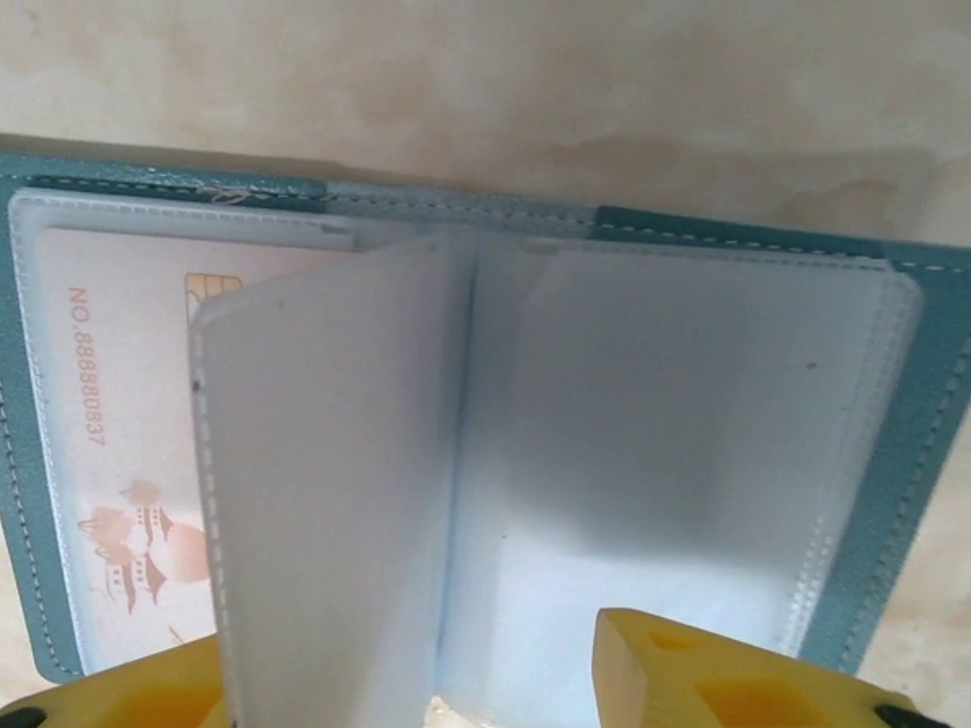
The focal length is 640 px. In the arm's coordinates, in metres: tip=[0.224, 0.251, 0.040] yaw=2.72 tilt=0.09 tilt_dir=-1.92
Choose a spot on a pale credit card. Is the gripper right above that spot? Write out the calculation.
Pale credit card: pixel (121, 491)
Spot straight below the gripper: (458, 545)
Offset right in the picture ≈ -0.057 m
Offset up in the picture ≈ 0.013 m
Picture right, in the arm's axes = (cos(yaw), sin(yaw)) = (cos(2.72), sin(2.72)) = (-0.912, 0.409)
Picture up, in the arm's axes = (-sin(yaw), cos(yaw)) = (-0.409, -0.912)
Move = offset right × picture right + offset up × picture up = -0.057 × (-0.912, 0.409) + 0.013 × (-0.409, -0.912) = (0.047, -0.035) m
Goal = tip + move = (0.224, 0.251) + (0.047, -0.035) = (0.271, 0.216) m
Length of the move = √(0.047² + (-0.035)²) = 0.059 m
Lined up (within 0.02 m)? 0.059 ≥ 0.02, so no
